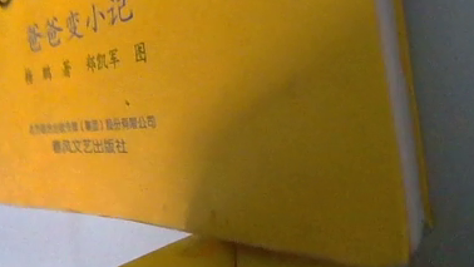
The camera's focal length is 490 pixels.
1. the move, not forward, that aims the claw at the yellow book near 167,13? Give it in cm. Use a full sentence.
Aligning the claw with the yellow book near 167,13 in the end effector's frame takes 1.2 centimetres left and 4.3 centimetres up.
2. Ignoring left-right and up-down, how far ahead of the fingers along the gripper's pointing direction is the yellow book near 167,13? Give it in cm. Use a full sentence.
The fingertips would draw level with the yellow book near 167,13 after a forward move of 1.4 centimetres.
